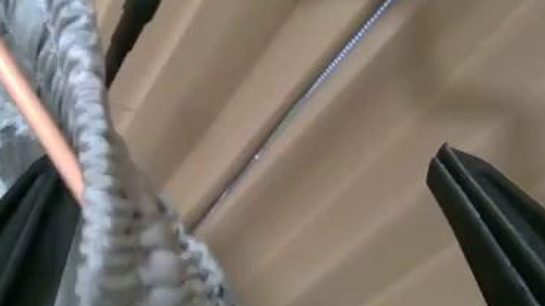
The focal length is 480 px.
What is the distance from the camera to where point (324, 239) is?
73.5 cm

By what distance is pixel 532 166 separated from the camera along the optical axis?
55.9cm

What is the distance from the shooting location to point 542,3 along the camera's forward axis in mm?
507

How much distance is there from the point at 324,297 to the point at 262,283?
120 mm

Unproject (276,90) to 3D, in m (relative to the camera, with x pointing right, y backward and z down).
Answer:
(0.004, -0.689, -0.087)

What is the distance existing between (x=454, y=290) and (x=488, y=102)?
0.849 ft

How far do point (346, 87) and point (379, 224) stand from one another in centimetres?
19.8

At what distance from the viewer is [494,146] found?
57.4cm

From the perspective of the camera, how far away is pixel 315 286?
77.8 centimetres

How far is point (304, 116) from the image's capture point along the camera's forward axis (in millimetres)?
684

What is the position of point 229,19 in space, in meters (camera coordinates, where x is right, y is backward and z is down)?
(-0.063, -0.688, -0.188)

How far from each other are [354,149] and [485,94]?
0.175 m

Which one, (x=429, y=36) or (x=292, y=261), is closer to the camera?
(x=429, y=36)

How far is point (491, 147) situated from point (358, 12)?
0.725ft

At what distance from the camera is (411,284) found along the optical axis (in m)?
0.685

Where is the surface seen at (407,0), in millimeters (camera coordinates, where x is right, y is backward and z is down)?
(151, -568, -172)

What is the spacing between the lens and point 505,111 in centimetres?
55.4

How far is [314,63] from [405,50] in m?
0.115

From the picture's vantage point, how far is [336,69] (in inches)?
25.10
